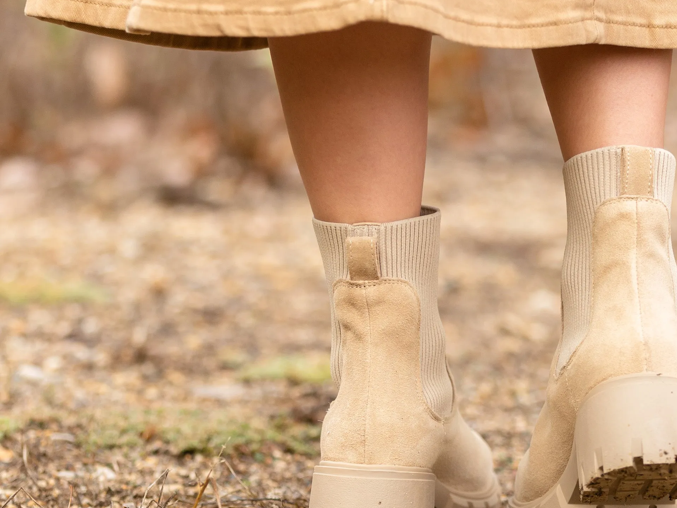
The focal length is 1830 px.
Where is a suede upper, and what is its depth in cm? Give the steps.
Location: (609, 313)
Edge pixels: (543, 494), (654, 153)
Size in pixels = √((654 - 543)² + (494 - 153)²) = 359 px
Actual size ≈ 20.0 cm
Depth = focal length · actual size / size in pixels = 1830 · 20.0 / 359 = 101.9 cm
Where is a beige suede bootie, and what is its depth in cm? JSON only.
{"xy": [613, 365], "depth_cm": 99.6}
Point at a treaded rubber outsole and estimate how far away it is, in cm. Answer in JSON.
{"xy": [625, 462], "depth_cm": 96.0}
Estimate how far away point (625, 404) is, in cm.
97.6
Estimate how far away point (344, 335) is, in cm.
105.0
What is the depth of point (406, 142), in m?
1.031
